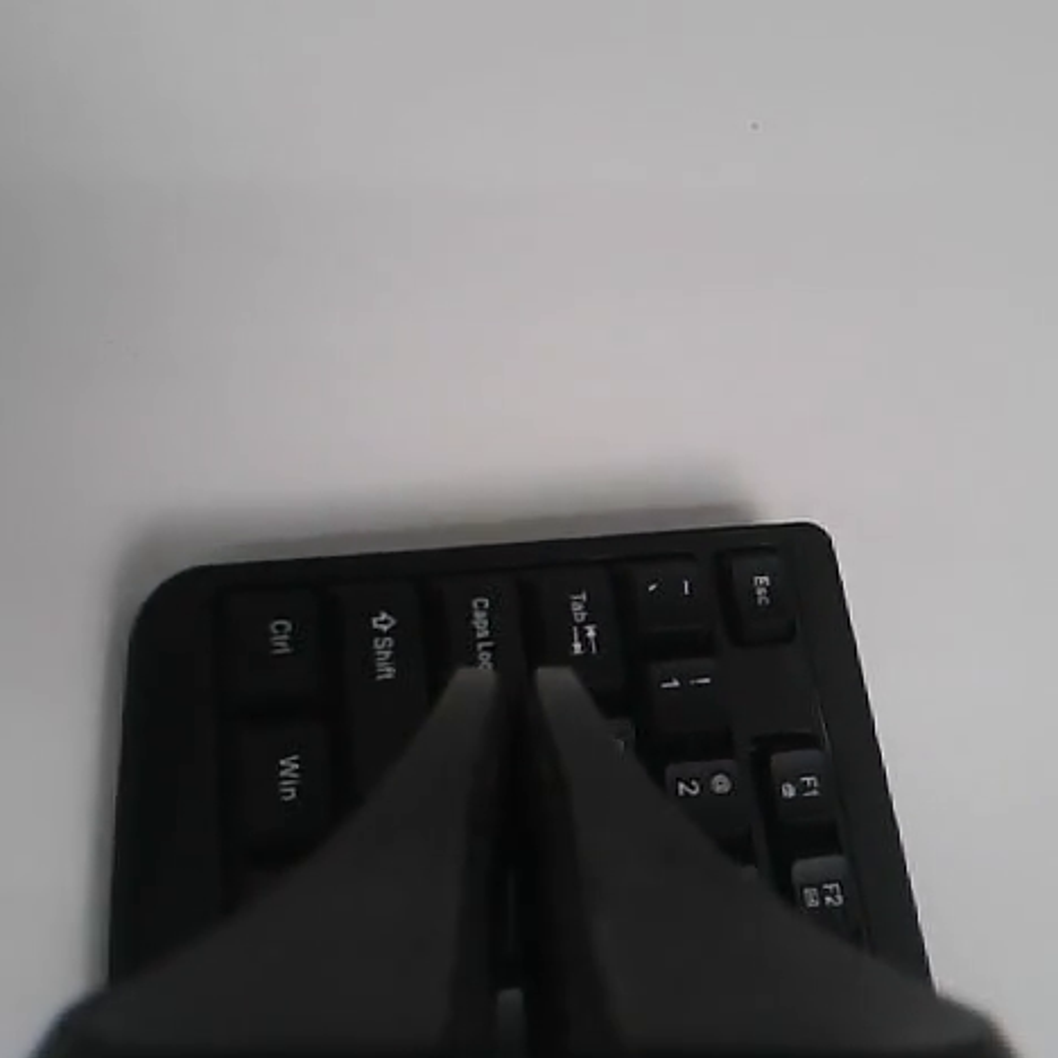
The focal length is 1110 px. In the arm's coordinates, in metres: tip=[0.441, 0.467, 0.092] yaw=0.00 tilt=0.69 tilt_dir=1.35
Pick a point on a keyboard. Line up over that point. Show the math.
Keyboard: pixel (283, 679)
Where the gripper would land: (403, 832)
Error right in the picture ≈ -0.024 m
Error up in the picture ≈ 0.025 m
Picture right, in the arm's axes = (cos(yaw), sin(yaw)) = (cos(0.00), sin(0.00)) = (1.000, 0.000)
Picture up, in the arm's axes = (-sin(yaw), cos(yaw)) = (0.000, 1.000)
Move = error right × picture right + error up × picture up = -0.024 × (1.000, 0.000) + 0.025 × (0.000, 1.000) = (-0.024, 0.025) m
New position = tip + move = (0.441, 0.467) + (-0.024, 0.025) = (0.417, 0.492) m
Length of the move = √((-0.024)² + 0.025²) = 0.035 m
Already lined up (within 0.02 m)? 0.035 ≥ 0.02, so no
